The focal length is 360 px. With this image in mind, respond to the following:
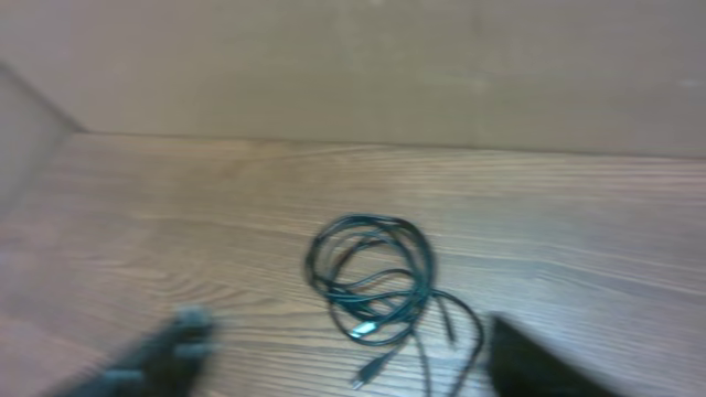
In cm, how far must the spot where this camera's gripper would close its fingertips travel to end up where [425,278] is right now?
34.1

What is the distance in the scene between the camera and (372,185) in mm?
510

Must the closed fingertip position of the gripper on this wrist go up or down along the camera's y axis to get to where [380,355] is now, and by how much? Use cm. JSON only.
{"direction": "down", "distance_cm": 13.8}

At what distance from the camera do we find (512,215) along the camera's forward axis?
0.431 m

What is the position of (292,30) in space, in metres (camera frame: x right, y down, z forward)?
(-0.066, -0.195, 0.417)

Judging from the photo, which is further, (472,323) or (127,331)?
(127,331)

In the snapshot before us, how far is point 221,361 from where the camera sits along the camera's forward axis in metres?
0.431

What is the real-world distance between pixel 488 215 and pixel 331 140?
10.56 inches

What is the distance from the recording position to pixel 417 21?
1.198 feet

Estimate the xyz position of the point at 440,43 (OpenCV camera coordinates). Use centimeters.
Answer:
(9.7, -16.3, 37.8)

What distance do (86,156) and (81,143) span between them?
0.054 metres

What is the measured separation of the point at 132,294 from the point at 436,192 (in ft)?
1.510

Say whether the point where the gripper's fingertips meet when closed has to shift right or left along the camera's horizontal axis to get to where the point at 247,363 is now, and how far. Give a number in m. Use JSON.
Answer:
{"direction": "left", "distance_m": 0.121}

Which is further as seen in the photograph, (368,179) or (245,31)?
(368,179)

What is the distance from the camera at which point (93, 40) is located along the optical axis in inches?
20.90

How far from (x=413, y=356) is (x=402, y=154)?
0.274m

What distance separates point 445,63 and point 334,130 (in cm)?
20.7

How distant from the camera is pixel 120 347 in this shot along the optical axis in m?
0.479

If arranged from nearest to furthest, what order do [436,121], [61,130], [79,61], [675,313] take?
[675,313]
[436,121]
[79,61]
[61,130]

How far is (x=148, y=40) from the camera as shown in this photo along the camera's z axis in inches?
19.57

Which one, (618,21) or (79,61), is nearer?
(618,21)

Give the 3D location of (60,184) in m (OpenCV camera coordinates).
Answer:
(-0.587, -0.025, 0.718)

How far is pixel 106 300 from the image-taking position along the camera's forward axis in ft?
1.735

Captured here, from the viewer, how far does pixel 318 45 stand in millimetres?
425

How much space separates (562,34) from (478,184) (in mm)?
193

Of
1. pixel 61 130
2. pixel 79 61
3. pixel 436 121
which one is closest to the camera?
pixel 436 121

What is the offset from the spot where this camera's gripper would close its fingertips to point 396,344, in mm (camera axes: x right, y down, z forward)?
(51, 126, 294)
